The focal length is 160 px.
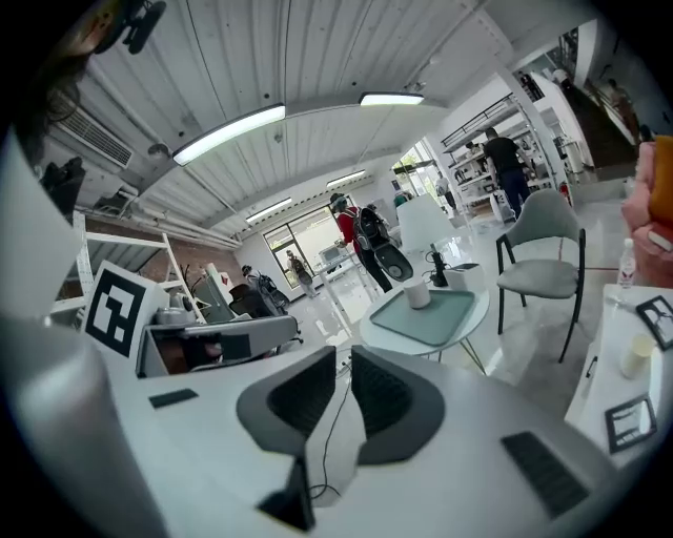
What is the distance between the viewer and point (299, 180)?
3.238m

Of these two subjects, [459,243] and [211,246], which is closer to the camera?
[459,243]

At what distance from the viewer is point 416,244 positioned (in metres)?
0.533

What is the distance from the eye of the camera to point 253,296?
1837 mm

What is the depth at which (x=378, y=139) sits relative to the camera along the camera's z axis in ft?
10.135

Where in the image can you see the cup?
(420, 293)

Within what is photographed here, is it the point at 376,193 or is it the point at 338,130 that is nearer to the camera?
the point at 338,130

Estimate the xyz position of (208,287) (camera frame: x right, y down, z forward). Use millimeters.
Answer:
(-1891, 280, 1882)

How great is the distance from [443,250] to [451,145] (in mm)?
2269

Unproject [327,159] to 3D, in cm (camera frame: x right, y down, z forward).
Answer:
(-29.9, -243.3, 314.0)

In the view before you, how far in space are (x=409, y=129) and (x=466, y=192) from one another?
6.916 feet

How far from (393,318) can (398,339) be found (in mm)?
114

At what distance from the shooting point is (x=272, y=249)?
4523 mm

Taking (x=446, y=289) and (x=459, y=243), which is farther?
(x=459, y=243)

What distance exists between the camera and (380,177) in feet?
16.762

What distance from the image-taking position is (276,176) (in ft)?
9.342

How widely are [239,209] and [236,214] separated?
9.70 inches

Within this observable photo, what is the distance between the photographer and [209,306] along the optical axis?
5.622 feet
